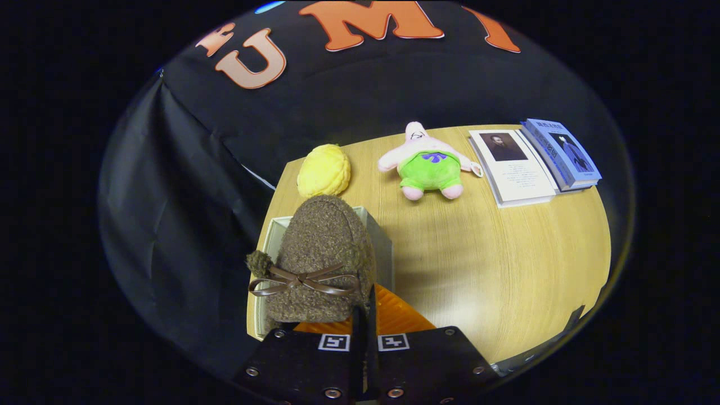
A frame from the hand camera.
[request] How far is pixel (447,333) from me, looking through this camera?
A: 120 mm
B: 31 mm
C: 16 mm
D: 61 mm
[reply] D
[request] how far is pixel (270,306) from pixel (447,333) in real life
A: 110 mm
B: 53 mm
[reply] A
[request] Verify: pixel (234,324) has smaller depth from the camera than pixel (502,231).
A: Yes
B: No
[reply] B
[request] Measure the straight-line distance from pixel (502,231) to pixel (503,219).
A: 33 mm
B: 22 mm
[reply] A
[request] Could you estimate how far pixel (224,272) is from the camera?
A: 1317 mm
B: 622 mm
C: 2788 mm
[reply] B
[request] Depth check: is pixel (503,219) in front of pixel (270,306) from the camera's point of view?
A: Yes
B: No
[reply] B
